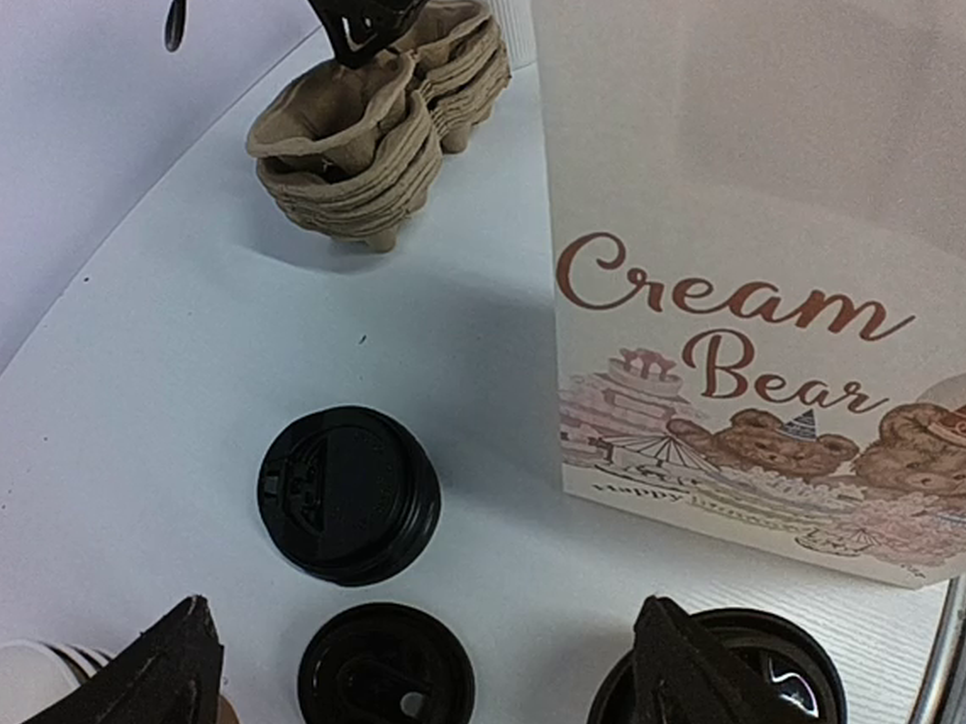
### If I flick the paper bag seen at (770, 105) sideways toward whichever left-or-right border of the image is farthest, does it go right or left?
left

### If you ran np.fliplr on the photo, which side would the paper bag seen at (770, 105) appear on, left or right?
left

